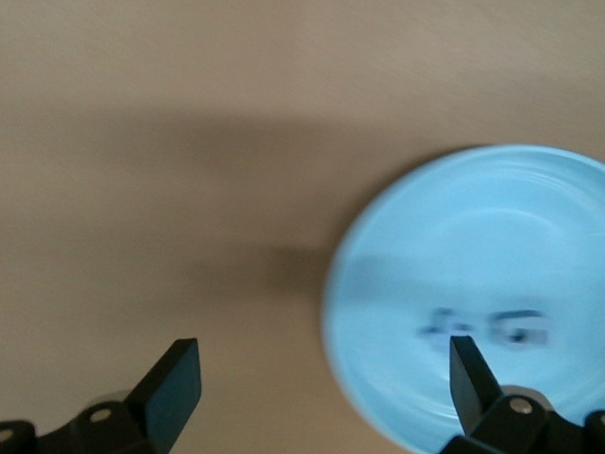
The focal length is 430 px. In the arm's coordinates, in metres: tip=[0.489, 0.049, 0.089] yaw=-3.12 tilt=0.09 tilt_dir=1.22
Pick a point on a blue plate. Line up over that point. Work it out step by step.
Blue plate: at (532, 250)
Spot straight below the gripper: (336, 271)
Offset right in the image ≈ 0.112 m
Offset up in the image ≈ 0.006 m
Image right, in the arm's axes = (cos(yaw), sin(yaw)) = (cos(-3.12), sin(-3.12)) = (-1.000, -0.022)
Image up, in the arm's axes = (-sin(yaw), cos(yaw)) = (0.022, -1.000)
Move = offset right * image right + offset up * image up = 0.112 * (-1.000, -0.022) + 0.006 * (0.022, -1.000) = (-0.112, -0.008) m
Target = tip + move = (0.489, 0.049) + (-0.112, -0.008) = (0.377, 0.041) m
Distance to move = sqrt((-0.112)^2 + (-0.008)^2) = 0.112 m
Already lined up (within 0.02 m)? 0.112 >= 0.02, so no
